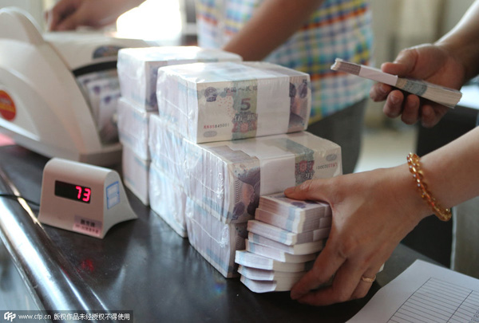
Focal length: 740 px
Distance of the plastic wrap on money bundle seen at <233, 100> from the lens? 75.0 centimetres
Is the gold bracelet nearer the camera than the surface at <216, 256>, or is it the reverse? the gold bracelet
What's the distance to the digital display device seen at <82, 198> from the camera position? 81.4 centimetres
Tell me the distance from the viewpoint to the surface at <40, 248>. 77.2 centimetres
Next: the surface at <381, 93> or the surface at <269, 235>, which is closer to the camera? the surface at <269, 235>
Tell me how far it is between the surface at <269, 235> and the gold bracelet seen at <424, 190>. 14.8 centimetres
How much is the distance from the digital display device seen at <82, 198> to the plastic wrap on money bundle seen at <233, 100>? 20.5 centimetres
